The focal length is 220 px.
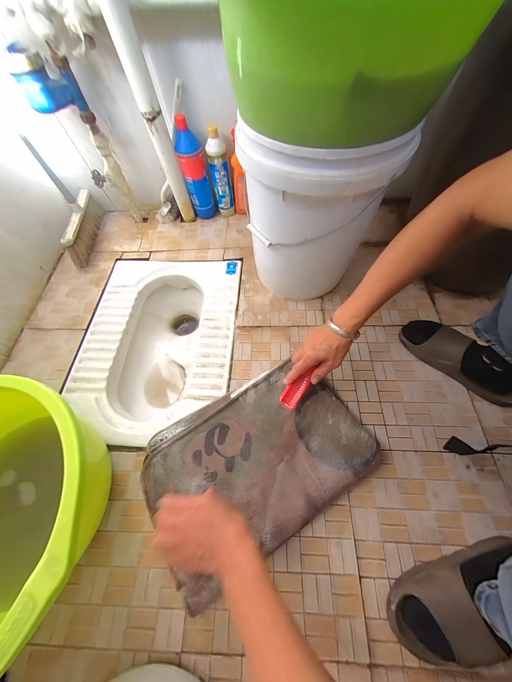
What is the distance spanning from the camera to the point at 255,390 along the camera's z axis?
0.51m

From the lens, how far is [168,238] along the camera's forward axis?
0.76 meters

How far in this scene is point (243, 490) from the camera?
16.87 inches

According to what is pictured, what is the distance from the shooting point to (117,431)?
495 mm

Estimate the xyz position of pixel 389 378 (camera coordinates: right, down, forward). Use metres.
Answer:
(0.306, 0.086, 0.509)

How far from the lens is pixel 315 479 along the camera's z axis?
0.42 m

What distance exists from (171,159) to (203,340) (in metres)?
0.50

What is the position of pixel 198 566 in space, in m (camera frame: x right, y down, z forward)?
(-0.075, 0.297, 0.292)

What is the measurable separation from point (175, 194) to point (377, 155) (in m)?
0.63

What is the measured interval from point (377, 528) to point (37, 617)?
18.95 inches

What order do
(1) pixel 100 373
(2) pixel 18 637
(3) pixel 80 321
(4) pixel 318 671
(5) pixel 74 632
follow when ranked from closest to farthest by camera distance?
(4) pixel 318 671 → (2) pixel 18 637 → (5) pixel 74 632 → (1) pixel 100 373 → (3) pixel 80 321

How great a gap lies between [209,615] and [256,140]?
0.74 metres

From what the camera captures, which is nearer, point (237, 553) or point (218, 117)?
point (237, 553)

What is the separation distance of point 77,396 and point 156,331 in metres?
0.27

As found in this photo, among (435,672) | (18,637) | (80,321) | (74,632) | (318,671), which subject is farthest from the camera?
(80,321)

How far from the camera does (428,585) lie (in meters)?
0.33

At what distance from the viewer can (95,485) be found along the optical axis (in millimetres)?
392

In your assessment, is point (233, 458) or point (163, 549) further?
point (233, 458)

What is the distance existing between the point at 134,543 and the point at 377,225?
931 mm

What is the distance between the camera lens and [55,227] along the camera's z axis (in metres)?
0.67

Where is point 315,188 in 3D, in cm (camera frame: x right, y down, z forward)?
(8.5, -21.7, 31.6)

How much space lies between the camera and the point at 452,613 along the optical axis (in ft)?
0.99

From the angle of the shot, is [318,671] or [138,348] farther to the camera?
[138,348]
